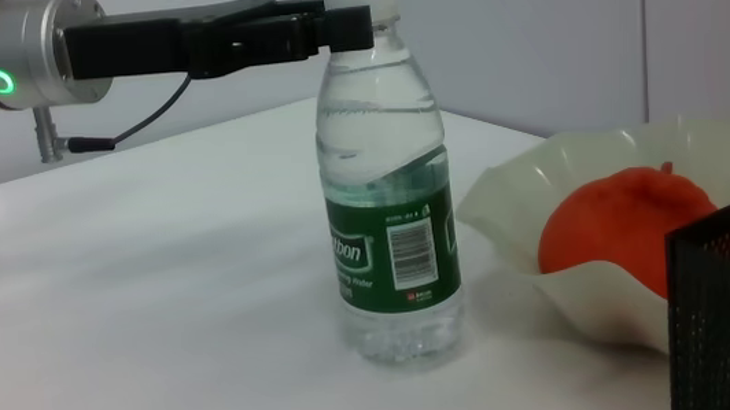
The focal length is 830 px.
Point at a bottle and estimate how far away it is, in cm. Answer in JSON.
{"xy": [383, 165], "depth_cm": 35.7}
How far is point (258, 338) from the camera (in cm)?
44.5
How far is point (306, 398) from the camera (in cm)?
38.6
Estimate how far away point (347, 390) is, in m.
0.387
